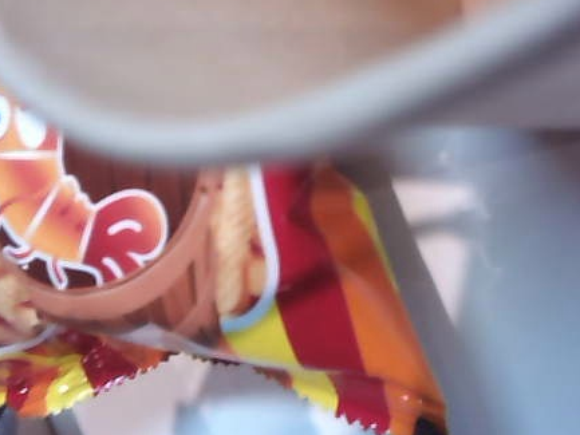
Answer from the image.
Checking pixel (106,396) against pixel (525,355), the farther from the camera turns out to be pixel (106,396).
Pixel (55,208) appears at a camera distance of 0.111 meters.
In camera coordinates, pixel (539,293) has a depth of 0.110 meters.
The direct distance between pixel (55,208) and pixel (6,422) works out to 0.037 meters.
